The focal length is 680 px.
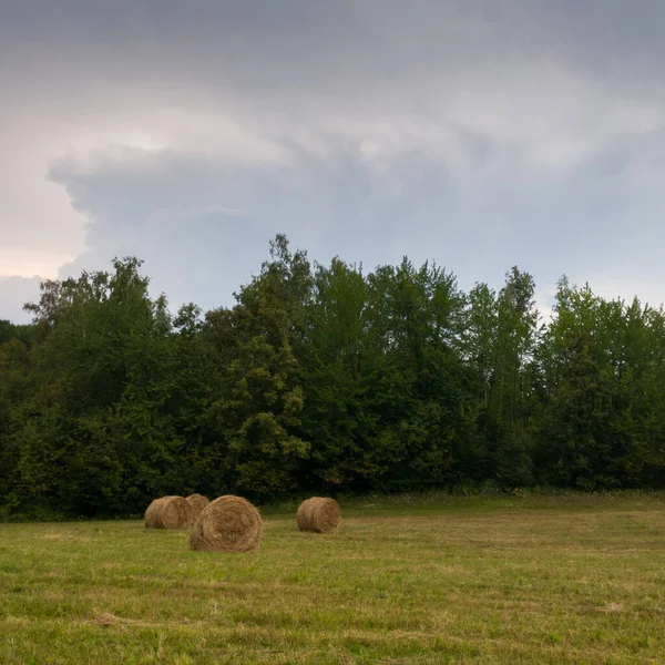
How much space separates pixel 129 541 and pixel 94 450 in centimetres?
2237

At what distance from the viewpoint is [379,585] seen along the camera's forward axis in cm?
1141

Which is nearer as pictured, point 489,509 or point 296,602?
point 296,602

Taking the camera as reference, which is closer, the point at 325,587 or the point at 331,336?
the point at 325,587

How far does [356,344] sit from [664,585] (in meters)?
35.3

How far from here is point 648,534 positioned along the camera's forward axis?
79.6 ft

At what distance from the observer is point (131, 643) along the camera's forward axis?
7.41 m

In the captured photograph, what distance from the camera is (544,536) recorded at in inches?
925

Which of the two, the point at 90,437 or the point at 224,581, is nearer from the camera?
the point at 224,581

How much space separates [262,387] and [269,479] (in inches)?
224

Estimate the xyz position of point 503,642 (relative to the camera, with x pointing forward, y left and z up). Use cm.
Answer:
(773, -196, -354)

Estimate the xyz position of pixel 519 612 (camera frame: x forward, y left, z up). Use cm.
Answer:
(955, -264, -395)

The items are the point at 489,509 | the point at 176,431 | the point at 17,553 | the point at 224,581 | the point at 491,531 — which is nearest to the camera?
the point at 224,581

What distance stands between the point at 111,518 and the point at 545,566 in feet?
105

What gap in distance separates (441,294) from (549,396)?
1176cm

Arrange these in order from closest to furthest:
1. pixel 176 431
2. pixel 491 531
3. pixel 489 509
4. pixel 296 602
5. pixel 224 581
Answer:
pixel 296 602 → pixel 224 581 → pixel 491 531 → pixel 489 509 → pixel 176 431

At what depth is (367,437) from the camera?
1753 inches

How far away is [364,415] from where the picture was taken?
4475cm

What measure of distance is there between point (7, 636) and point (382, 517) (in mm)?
29026

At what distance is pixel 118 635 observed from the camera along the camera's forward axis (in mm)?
7672

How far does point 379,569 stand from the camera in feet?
45.1

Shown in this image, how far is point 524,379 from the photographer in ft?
172

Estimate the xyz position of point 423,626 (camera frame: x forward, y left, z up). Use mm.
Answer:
(8367, -1131, -3641)
